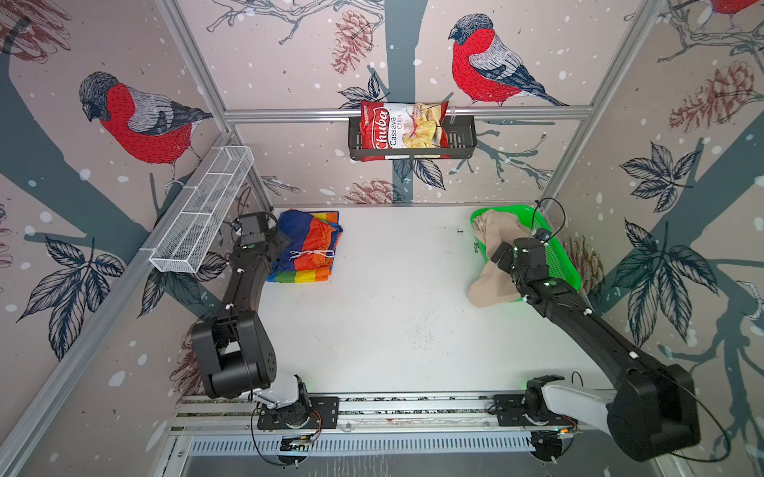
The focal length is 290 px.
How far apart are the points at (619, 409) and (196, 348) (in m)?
0.633
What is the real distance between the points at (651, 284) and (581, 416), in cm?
44.2
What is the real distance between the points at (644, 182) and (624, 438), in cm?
64.5
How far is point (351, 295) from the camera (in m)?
0.968
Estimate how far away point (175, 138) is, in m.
0.779
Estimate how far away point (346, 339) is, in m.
0.877
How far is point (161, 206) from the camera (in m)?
0.731
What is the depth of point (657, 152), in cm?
73.1
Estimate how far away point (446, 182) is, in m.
1.225
